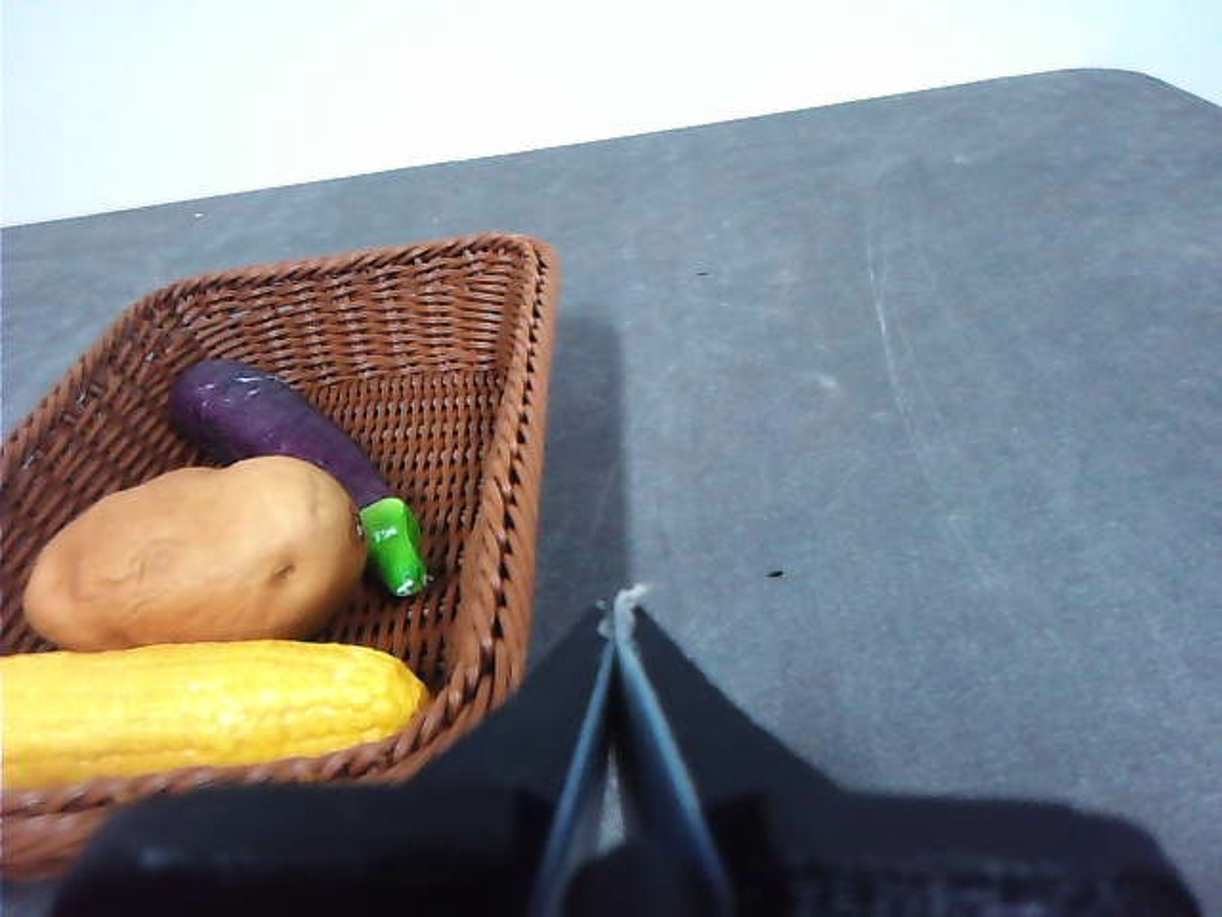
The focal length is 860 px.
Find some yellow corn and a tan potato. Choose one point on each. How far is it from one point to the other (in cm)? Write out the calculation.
Yellow corn: pixel (249, 702), depth ≈ 21.3 cm
Tan potato: pixel (249, 549), depth ≈ 23.7 cm
Difference across the image ≈ 3.7 cm
Depth difference = 23.7 - 21.3 = 2.4 cm
Distance = √(difference across the image² + depth difference²) = √(3.7² + 2.4²) = 4.4 cm
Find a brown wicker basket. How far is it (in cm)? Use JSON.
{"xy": [417, 344], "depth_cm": 40.1}
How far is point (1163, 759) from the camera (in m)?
0.222
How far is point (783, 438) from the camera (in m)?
0.351
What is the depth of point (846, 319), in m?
0.419
